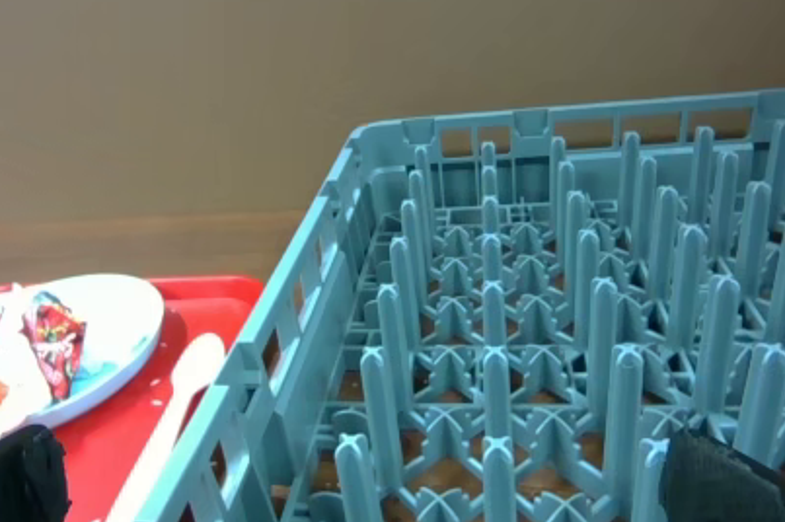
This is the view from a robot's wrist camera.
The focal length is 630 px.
Measured at the fingertips, my distance to the white spoon at pixel [197, 367] is 34.7 centimetres.
The estimated depth of the red serving tray at pixel [209, 302] from the camera is 50.7 centimetres.
The off-center distance of the red serving tray at pixel [209, 302] from the gripper centerline is 12.5 centimetres left.
